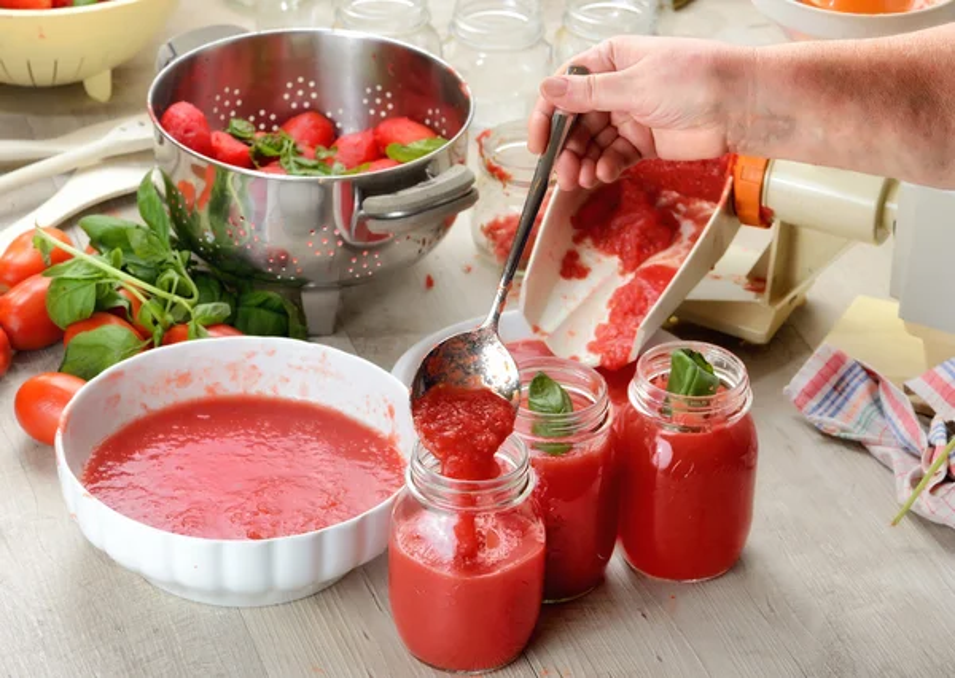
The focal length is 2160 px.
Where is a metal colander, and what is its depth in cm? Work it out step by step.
Location: (314, 206)
Edges: (148, 104), (476, 196)
Size in the image = sqrt((476 - 148)**2 + (196 - 104)**2) = 341 px
Actual size ~ 28.7 cm
Depth = focal length * actual size / size in the image = 2160 * 28.7 / 341 = 181.8 cm
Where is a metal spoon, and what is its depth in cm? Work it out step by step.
Location: (484, 339)
Edges: (462, 387), (586, 69)
Size in the image = sqrt((586 - 462)**2 + (387 - 69)**2) = 341 px
Actual size ~ 24.4 cm
Depth = focal length * actual size / size in the image = 2160 * 24.4 / 341 = 154.6 cm
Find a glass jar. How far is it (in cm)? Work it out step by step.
Location: (573, 476)
Edges: (564, 362), (580, 594)
Size in the image = sqrt((580 - 564)**2 + (594 - 362)**2) = 233 px
Actual size ~ 16.4 cm
Depth = focal length * actual size / size in the image = 2160 * 16.4 / 233 = 152.0 cm
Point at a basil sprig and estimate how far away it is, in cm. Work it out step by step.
Location: (549, 406)
Edges: (543, 373), (556, 455)
Size in the image = sqrt((556 - 543)**2 + (455 - 373)**2) = 83 px
Actual size ~ 5.9 cm
Depth = focal length * actual size / size in the image = 2160 * 5.9 / 83 = 153.5 cm
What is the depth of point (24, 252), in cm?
185.6
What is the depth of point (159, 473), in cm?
158.3
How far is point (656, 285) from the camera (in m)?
1.76
